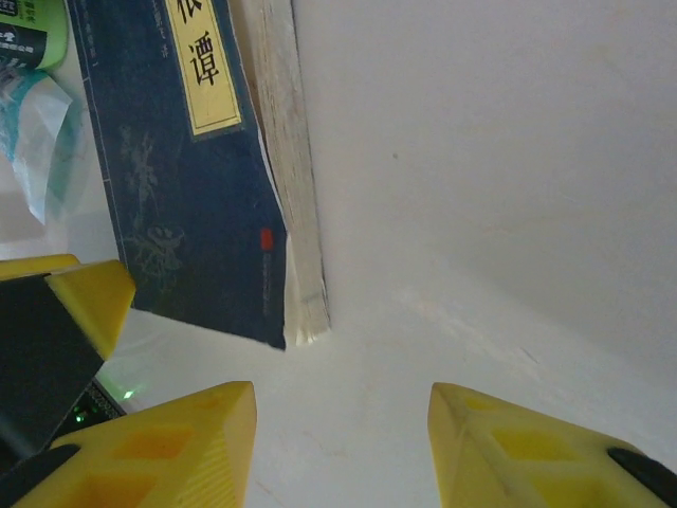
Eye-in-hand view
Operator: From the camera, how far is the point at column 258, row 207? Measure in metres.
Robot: The camera sees the point at column 258, row 207 at a depth of 0.146 metres.
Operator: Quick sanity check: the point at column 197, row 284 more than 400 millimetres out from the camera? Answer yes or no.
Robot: No
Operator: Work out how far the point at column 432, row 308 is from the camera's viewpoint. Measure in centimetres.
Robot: The distance between the lens and the point at column 432, row 308 is 13.2 centimetres.
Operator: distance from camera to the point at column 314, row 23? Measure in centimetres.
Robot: From where the picture was taken, the point at column 314, row 23 is about 13.6 centimetres away.
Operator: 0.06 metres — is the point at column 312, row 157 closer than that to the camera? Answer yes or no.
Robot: No
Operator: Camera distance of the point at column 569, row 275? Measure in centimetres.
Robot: Relative to the camera, the point at column 569, row 275 sits at a depth of 10.8 centimetres.
